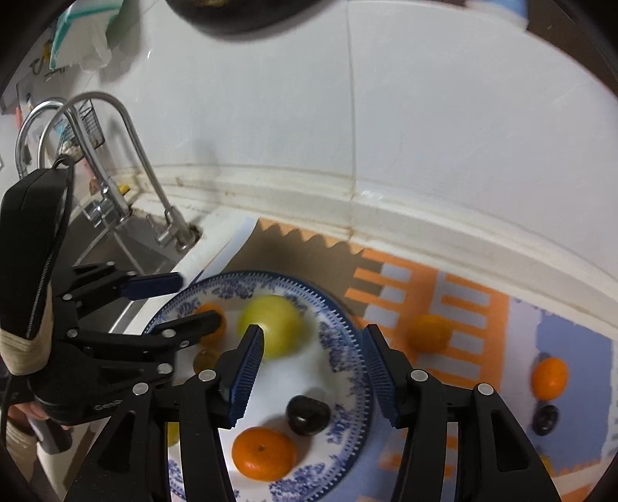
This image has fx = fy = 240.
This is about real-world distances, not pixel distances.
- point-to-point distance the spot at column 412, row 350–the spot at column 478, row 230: 13 centimeters
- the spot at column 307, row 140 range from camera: 22 centimeters
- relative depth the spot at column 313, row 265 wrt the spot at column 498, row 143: 10 centimeters
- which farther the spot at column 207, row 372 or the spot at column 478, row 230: The spot at column 478, row 230
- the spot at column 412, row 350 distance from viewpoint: 17 centimeters
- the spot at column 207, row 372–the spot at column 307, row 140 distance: 22 centimeters
